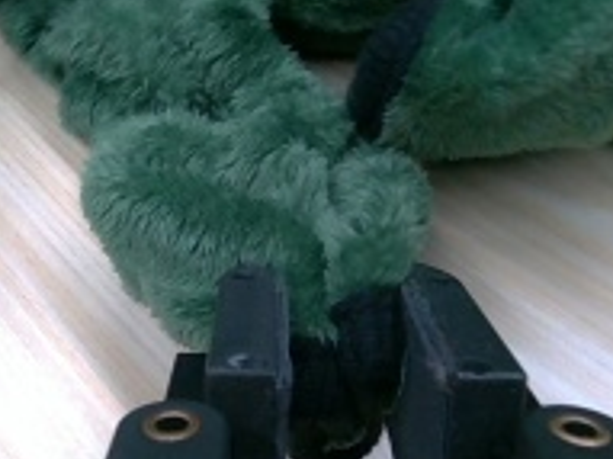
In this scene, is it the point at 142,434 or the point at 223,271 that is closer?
the point at 142,434

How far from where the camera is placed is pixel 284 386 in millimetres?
69

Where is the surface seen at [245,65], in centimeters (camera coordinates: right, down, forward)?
(-1.2, -3.1, 13.6)

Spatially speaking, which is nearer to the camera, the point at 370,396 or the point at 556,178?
the point at 370,396

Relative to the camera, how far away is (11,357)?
0.141 m

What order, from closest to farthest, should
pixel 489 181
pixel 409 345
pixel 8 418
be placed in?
pixel 409 345, pixel 8 418, pixel 489 181

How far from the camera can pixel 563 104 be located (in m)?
0.143

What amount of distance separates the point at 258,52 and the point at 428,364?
8.1 centimetres

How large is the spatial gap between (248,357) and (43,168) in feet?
0.391

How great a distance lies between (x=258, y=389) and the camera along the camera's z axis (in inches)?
2.69

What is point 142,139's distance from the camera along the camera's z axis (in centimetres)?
10.8

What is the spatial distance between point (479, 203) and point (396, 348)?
0.084 metres

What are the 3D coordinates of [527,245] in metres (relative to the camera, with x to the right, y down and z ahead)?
(0.048, 0.004, 0.156)

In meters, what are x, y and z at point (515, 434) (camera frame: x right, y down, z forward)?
(0.021, 0.020, 0.069)

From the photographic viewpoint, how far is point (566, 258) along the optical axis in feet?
0.504

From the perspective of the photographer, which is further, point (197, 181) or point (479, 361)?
point (197, 181)

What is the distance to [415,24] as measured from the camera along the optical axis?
131 mm

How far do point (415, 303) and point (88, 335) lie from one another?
8.4cm

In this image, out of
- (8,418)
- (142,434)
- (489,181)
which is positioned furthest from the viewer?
(489,181)

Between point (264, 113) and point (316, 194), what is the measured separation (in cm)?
2.2

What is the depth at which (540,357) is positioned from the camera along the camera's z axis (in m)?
0.140

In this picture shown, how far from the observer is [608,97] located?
0.462 feet
